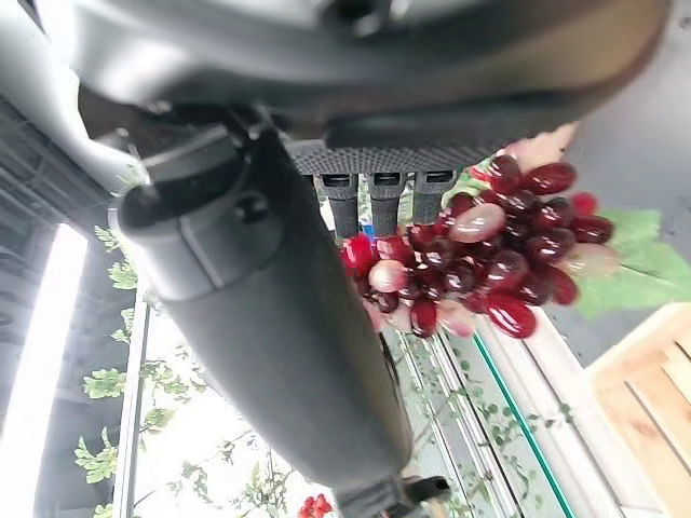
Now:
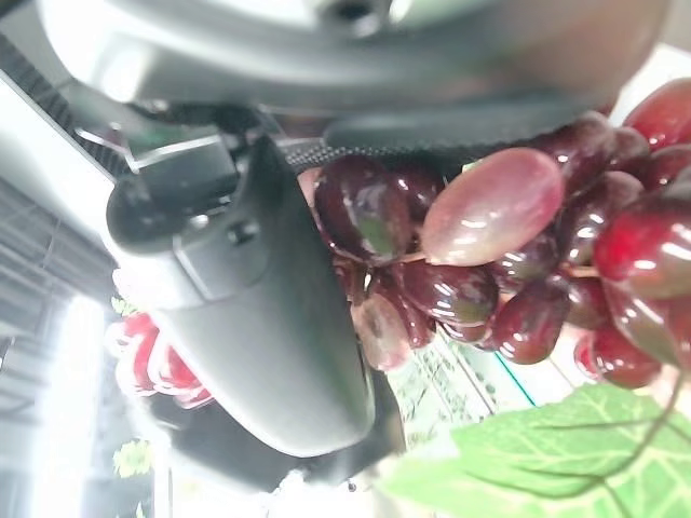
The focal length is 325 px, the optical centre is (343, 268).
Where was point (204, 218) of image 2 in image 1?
moved
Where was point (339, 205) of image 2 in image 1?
moved
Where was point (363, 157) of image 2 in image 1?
moved
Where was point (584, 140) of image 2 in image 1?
moved
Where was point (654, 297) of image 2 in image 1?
out of view
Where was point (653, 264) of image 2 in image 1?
out of view
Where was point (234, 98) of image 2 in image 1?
on the gripper
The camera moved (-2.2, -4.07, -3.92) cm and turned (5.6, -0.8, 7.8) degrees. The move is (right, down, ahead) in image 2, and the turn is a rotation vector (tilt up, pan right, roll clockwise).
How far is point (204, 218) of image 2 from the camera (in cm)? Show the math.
Same point in image 1: it moved, so can't triangulate
Estimated depth ≈ 4.5 cm
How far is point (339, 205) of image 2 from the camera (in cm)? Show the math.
Same point in image 1: it moved, so can't triangulate
Estimated depth ≈ 7.0 cm
